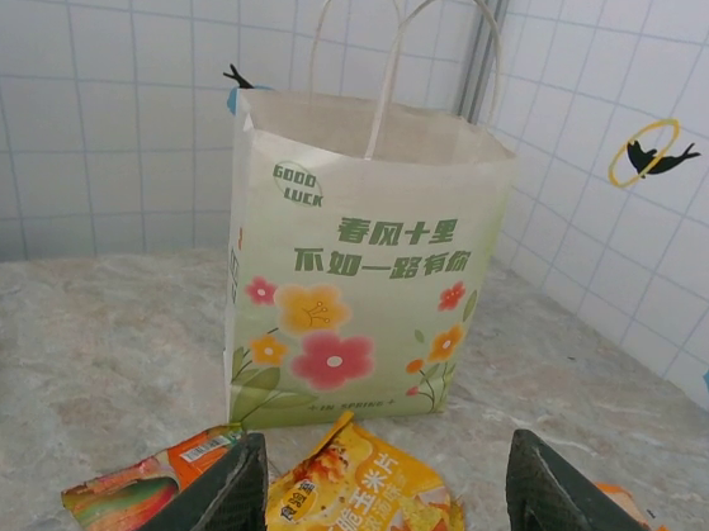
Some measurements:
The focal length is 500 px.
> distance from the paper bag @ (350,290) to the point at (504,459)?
23.4 centimetres
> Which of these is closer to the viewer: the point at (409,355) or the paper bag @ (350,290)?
the paper bag @ (350,290)
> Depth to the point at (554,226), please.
75.4 centimetres
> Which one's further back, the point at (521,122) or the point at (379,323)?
the point at (521,122)
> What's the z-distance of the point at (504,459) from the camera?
44.5 centimetres
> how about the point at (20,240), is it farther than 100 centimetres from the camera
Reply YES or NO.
NO
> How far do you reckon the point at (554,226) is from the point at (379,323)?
48.9 centimetres
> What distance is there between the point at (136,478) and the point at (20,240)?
46.1 centimetres
